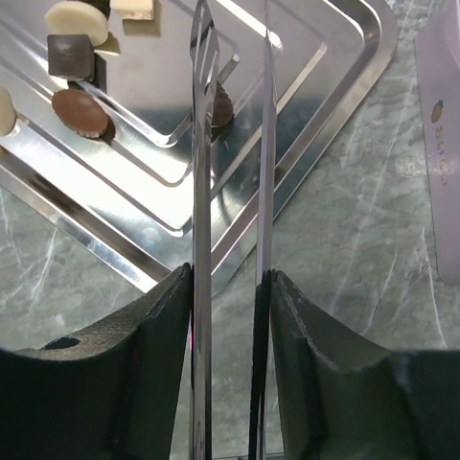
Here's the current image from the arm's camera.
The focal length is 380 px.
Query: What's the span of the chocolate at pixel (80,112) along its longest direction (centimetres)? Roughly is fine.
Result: Approximately 4 centimetres.
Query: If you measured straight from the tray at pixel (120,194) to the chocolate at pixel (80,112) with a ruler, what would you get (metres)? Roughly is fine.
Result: Approximately 0.06 metres.
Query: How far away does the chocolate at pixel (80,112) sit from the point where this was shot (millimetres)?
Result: Approximately 239 millimetres.
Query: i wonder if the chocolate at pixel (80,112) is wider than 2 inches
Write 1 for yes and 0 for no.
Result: 0
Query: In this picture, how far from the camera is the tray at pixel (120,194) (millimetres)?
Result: Approximately 257 millimetres.
